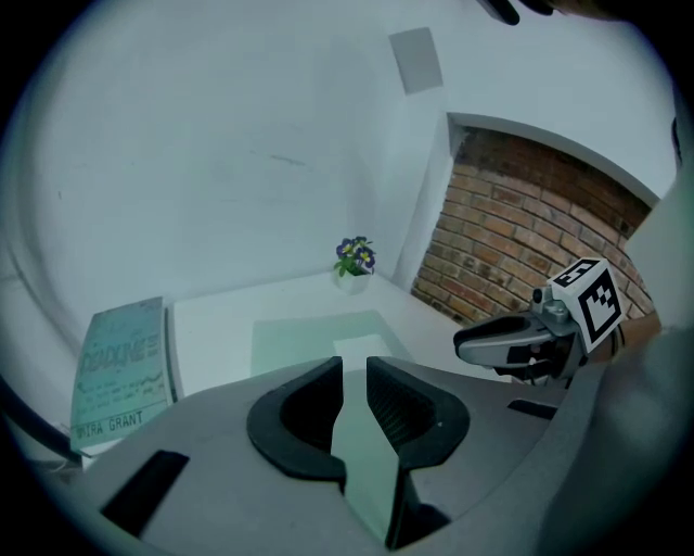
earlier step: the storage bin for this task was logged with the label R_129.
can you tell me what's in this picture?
a fisheye view over a gripper's dark jaws shows a white table with a book, a pale green sheet and a small potted plant, plus another gripper with a black and white marker cube by a brick-filled opening.
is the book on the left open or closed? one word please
closed
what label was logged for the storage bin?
the storage bin was logged as R_129.
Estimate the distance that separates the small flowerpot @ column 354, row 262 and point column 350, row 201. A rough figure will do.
approx. 22 centimeters
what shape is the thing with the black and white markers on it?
a cube
